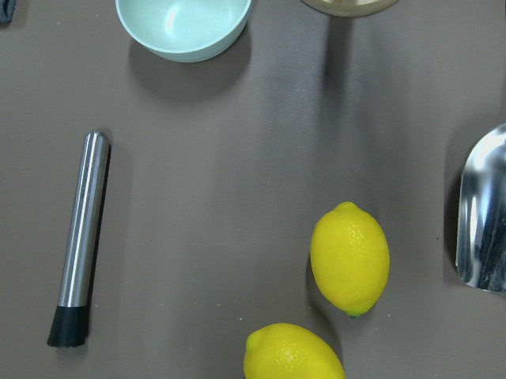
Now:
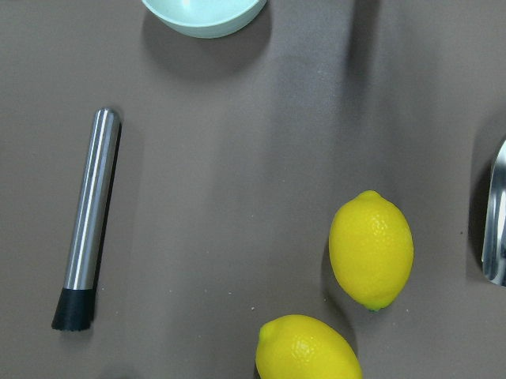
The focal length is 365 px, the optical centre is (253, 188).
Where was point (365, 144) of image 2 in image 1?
[343, 157]
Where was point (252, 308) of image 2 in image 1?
[241, 318]
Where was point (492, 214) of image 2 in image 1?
[464, 219]
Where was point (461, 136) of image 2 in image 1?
[433, 146]
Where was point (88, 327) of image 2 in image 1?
[82, 343]
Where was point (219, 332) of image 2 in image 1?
[209, 343]
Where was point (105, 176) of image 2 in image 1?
[96, 196]
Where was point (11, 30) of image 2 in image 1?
[4, 59]
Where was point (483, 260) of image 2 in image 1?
[457, 264]
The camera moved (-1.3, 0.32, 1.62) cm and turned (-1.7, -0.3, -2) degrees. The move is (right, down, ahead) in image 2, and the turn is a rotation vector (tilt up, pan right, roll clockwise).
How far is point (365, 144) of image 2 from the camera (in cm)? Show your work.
Same point in image 1: (343, 157)
Lens distortion: small
Without the rotation = (343, 157) rotated by (1.7, 0.3, 2) degrees = (347, 149)
Disparity in x = 347 - 365 = -18 px
Pixels from centre = 347 - 253 = 94 px
Depth = (focal length * move right - pixels from centre * move ahead) / disparity = (365 * (-1.3) - 94 * 1.62) / (-18) = (-474.5 - 152.28) / (-18) = -626.78 / (-18) = 34.8 cm
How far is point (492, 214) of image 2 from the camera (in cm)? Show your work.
Same point in image 1: (464, 219)
Lens distortion: small
Without the rotation = (464, 219) rotated by (1.7, 0.3, 2) degrees = (465, 216)
Disparity in x = 465 - 492 = -27 px
Pixels from centre = 465 - 253 = 212 px
Depth = (focal length * move right - pixels from centre * move ahead) / disparity = (365 * (-1.3) - 212 * 1.62) / (-27) = (-474.5 - 343.44) / (-27) = -817.94 / (-27) = 30.3 cm
